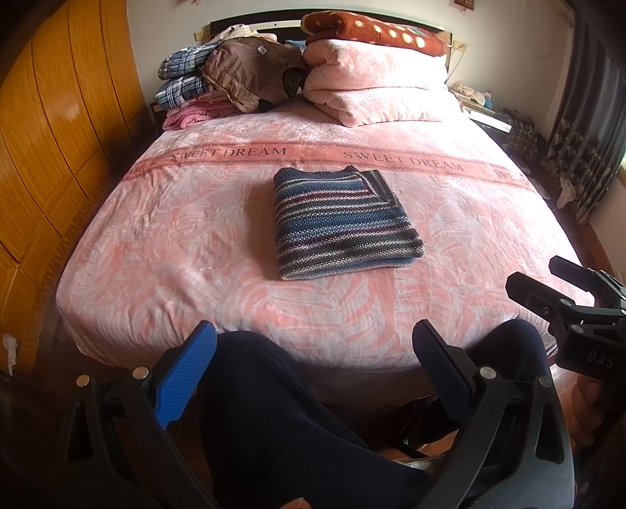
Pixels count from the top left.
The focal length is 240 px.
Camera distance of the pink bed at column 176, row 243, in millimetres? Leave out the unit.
481
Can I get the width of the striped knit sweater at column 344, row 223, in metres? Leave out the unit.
0.255
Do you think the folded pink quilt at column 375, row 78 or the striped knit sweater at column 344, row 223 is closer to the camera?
striped knit sweater
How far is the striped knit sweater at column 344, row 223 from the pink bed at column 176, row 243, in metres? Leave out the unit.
0.372
